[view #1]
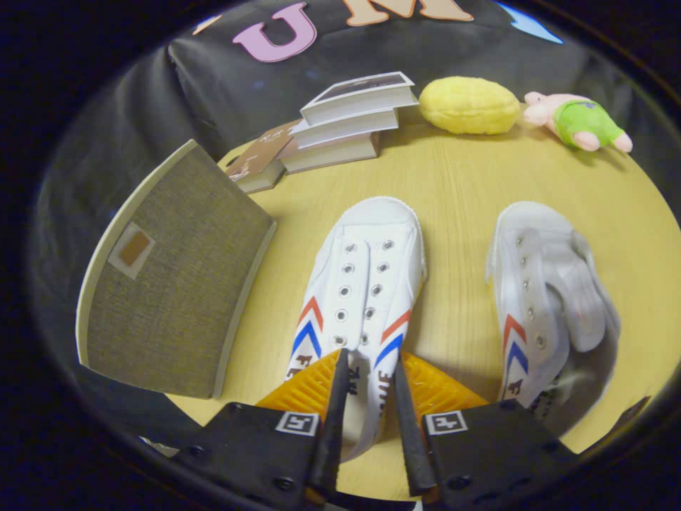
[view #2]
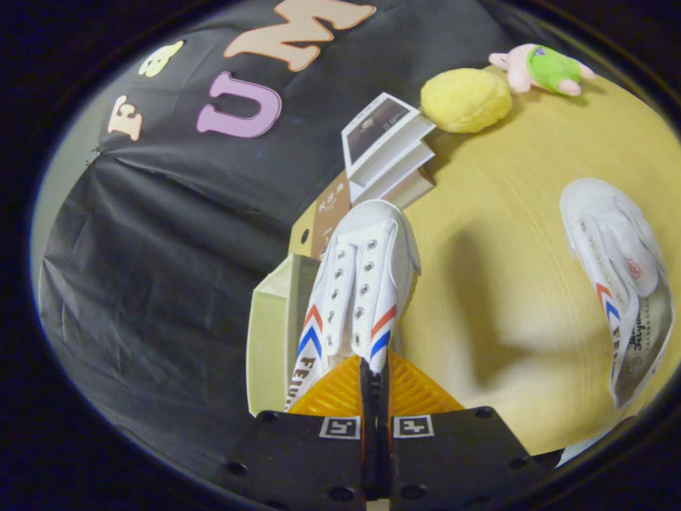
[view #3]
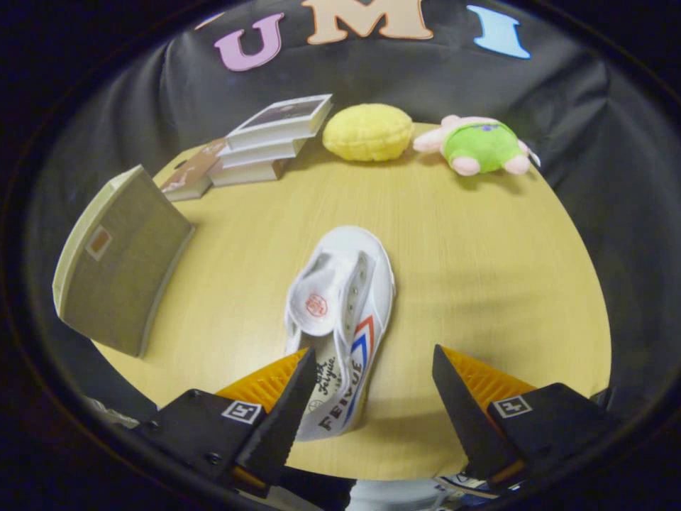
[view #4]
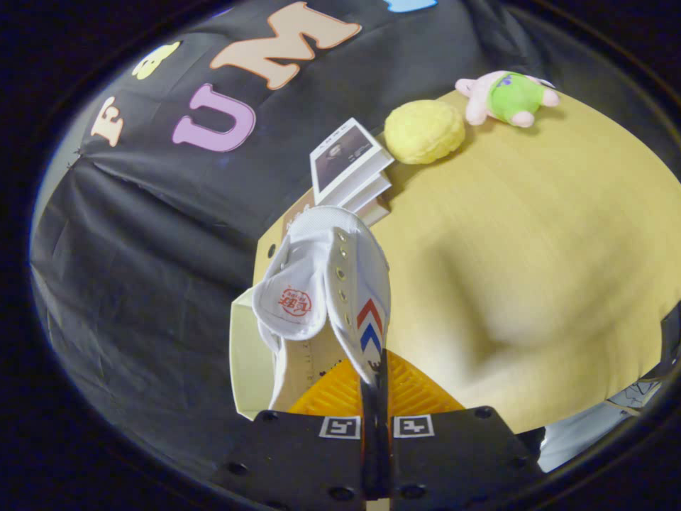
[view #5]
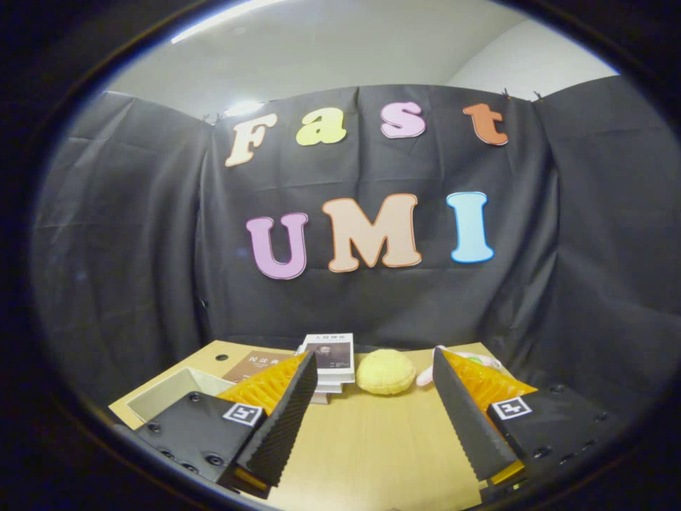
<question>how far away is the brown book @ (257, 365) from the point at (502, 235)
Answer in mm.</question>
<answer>1103 mm</answer>
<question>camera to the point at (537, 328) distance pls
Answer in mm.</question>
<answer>716 mm</answer>
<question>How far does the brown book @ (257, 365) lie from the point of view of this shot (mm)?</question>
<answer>685 mm</answer>
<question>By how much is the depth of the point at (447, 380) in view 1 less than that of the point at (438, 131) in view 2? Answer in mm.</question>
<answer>291 mm</answer>
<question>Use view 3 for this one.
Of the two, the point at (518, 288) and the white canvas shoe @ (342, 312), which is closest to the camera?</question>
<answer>the white canvas shoe @ (342, 312)</answer>
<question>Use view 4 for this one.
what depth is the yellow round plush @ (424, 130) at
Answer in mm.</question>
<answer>334 mm</answer>
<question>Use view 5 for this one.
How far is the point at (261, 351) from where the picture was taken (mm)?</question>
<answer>808 mm</answer>
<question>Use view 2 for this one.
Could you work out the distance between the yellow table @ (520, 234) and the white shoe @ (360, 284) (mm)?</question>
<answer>210 mm</answer>
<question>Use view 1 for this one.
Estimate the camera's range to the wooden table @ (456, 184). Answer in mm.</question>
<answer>238 mm</answer>
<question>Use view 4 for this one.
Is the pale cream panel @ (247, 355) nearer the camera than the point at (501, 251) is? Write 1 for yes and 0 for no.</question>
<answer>0</answer>
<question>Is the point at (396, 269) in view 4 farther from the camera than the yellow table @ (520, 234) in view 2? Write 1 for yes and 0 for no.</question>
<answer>1</answer>
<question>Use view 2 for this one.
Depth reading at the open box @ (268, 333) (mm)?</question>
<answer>395 mm</answer>
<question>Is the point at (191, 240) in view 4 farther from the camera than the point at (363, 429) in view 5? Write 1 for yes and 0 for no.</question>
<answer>1</answer>
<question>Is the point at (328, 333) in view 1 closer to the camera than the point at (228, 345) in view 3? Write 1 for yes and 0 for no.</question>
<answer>1</answer>
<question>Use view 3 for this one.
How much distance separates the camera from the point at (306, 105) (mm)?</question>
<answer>415 mm</answer>
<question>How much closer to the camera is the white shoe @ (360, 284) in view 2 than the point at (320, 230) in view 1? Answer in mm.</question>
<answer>135 mm</answer>
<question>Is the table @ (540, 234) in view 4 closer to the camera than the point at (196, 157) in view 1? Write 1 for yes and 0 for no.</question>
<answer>0</answer>
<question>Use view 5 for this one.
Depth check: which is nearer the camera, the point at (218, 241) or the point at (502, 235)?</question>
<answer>the point at (502, 235)</answer>
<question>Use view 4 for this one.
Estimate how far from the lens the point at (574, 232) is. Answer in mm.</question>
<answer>181 mm</answer>
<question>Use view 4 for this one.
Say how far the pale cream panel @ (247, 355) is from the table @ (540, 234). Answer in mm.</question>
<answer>555 mm</answer>
